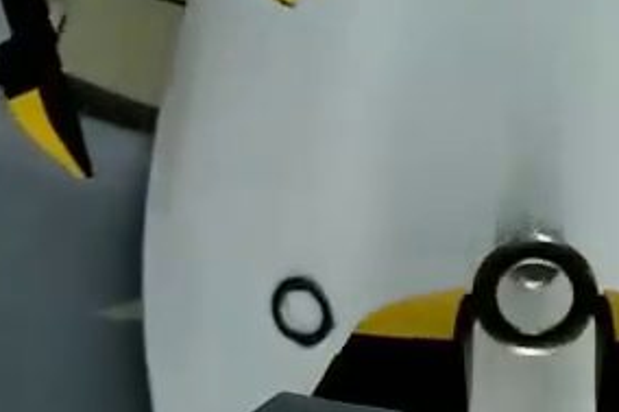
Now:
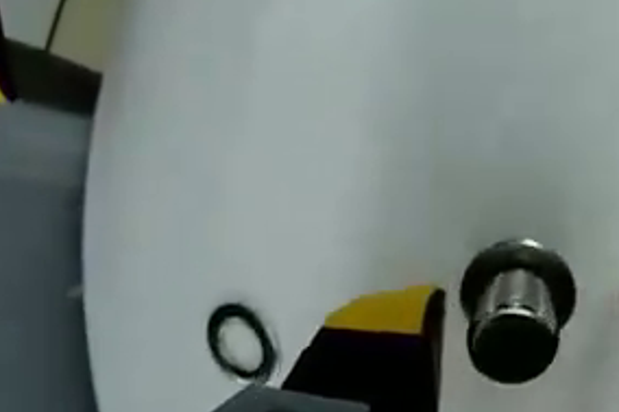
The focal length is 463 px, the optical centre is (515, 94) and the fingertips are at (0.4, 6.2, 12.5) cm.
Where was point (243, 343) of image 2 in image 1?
[304, 310]
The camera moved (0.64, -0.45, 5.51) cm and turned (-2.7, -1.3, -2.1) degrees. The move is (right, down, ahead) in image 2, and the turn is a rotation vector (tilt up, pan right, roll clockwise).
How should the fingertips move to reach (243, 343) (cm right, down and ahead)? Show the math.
Match in image 1: (304, 310)
Lens distortion: too large to triangulate
Estimated depth: about 14.1 cm
Right of the camera: about -10.9 cm
Down from the camera: about 9.9 cm
From the fingertips = (right, down, depth) - fingertips = (-10.9, 9.9, 14.1) - (0.4, 6.2, 12.5) = (-11.3, 3.7, 1.6) cm
Between the fingers? no
